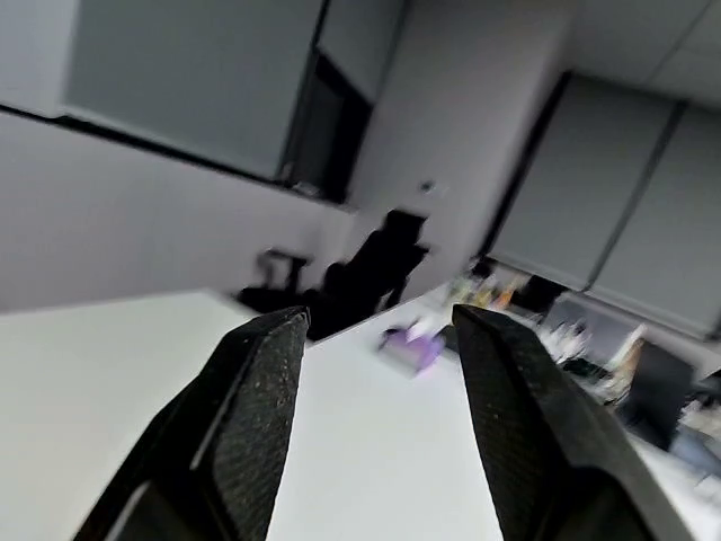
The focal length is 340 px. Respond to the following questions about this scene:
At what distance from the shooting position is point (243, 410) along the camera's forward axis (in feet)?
0.20

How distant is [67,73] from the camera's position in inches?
33.83

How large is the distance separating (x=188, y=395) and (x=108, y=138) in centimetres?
120.4

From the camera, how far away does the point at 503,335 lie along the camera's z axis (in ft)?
0.23

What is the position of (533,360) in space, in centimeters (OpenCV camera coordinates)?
(3.1, 1.3, 6.5)

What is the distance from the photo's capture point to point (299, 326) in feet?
0.30

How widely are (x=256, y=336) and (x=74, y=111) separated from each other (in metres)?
1.25

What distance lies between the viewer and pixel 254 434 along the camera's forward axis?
65mm

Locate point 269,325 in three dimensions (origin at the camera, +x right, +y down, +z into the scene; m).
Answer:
(-0.023, 0.007, 0.079)

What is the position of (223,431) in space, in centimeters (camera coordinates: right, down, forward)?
(-2.3, 2.2, 5.4)

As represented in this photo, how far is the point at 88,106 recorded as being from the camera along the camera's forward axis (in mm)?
936

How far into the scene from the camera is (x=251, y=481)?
63 mm

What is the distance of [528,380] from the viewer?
0.197 feet

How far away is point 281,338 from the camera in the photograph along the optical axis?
79 millimetres

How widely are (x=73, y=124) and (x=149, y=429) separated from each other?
119.8 cm

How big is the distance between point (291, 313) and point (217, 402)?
37mm

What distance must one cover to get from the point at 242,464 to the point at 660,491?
6.4 centimetres
